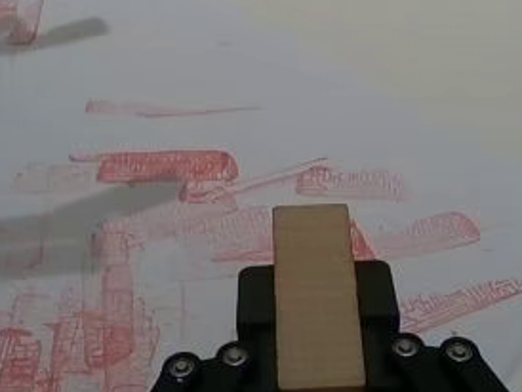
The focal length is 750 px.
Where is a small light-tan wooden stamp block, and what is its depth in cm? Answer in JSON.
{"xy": [315, 286], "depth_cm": 15.4}
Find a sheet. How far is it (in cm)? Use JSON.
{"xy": [69, 212], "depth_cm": 21.8}
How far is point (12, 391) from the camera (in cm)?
17.7
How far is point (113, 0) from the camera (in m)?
0.296
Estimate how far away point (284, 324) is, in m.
0.149
